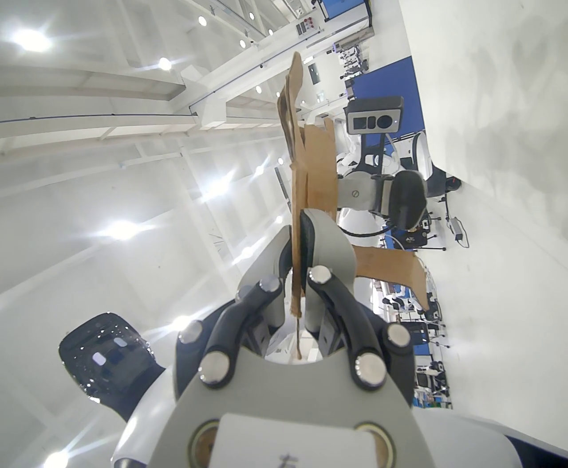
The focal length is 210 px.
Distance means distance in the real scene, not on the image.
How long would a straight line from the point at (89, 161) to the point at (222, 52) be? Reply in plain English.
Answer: Estimated: 5.0 m.
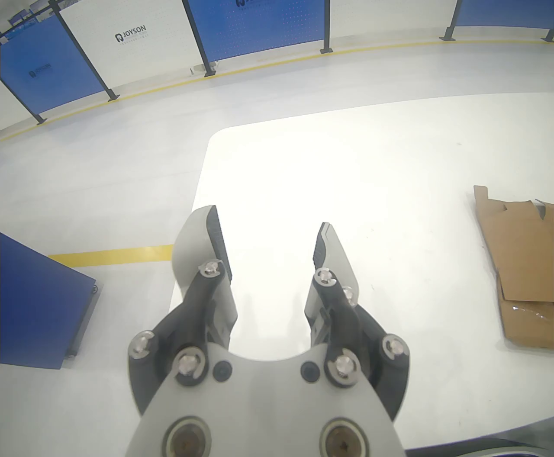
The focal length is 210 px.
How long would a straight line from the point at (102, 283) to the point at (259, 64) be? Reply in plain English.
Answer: Estimated: 2.9 m.
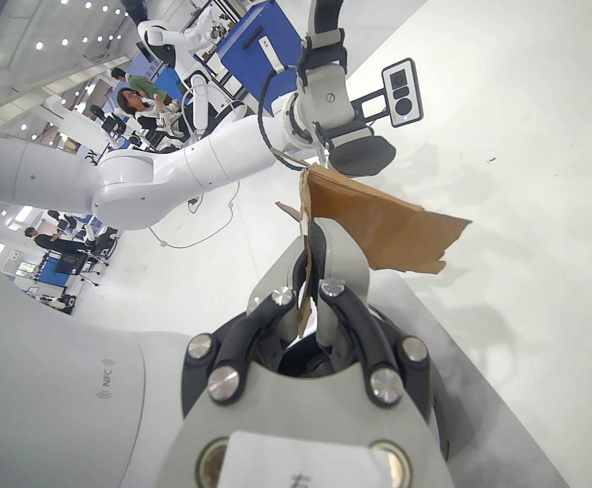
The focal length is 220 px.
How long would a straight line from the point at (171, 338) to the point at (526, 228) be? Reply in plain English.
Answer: Estimated: 0.5 m.
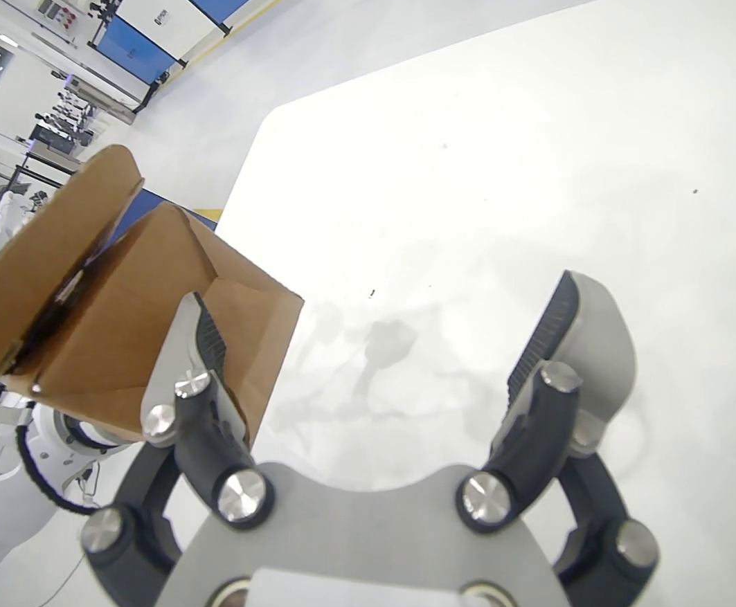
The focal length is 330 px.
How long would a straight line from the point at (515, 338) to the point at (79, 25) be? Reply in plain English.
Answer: Estimated: 7.5 m.
